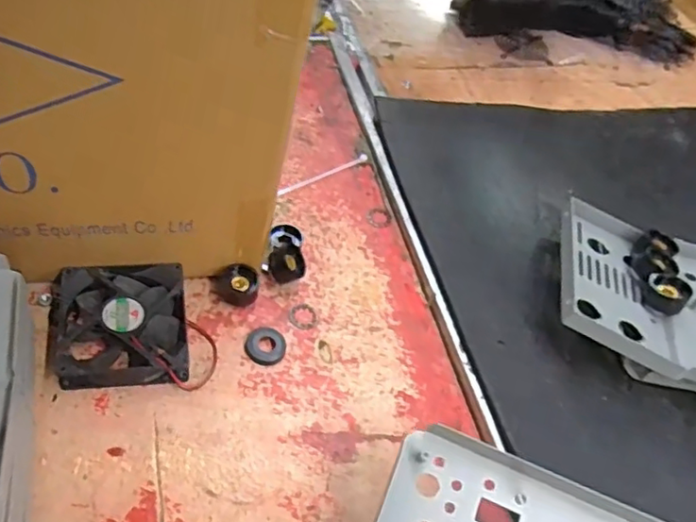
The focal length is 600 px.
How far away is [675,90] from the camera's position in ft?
2.742

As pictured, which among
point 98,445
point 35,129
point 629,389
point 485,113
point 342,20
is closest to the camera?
point 35,129

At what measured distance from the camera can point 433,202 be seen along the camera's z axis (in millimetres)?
590

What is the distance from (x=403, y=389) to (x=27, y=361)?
10.64 inches

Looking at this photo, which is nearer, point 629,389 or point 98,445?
point 98,445

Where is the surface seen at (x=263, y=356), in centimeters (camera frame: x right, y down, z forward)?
(-6.6, 7.2, 44.6)

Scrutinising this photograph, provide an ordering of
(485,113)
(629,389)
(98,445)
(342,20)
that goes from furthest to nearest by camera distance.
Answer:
(342,20), (485,113), (629,389), (98,445)

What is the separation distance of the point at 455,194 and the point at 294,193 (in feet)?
0.513

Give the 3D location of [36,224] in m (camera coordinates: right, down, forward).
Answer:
(-0.217, -0.026, 0.385)

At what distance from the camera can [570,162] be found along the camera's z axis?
2.261ft

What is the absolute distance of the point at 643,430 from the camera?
18.38 inches

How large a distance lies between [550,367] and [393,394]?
126mm

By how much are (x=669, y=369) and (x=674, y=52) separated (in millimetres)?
591

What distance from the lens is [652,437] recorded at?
463mm

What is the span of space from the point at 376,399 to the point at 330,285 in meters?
0.107

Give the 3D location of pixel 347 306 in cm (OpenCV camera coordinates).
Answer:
(-0.4, 3.8, 50.0)

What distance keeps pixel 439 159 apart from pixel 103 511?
45.2 cm

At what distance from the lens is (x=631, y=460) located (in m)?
0.444

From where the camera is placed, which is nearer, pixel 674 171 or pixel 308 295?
pixel 308 295

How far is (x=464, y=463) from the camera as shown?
362mm

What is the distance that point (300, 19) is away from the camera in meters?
0.327

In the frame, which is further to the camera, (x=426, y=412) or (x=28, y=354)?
(x=426, y=412)

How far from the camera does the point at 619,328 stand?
50.5 centimetres
